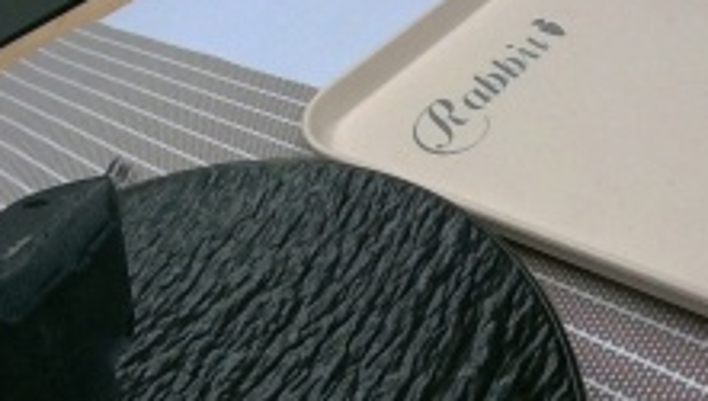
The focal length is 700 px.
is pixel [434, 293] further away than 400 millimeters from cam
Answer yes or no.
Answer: No
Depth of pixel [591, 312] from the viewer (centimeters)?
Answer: It's about 18.8 centimeters away.
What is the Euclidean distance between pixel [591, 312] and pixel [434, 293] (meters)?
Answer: Somewhere around 0.045 meters.
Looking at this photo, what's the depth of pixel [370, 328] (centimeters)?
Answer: Roughly 18.5 centimeters.
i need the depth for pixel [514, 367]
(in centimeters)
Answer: 15.9 centimeters or so.
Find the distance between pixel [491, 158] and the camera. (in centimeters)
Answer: 24.6 centimeters.
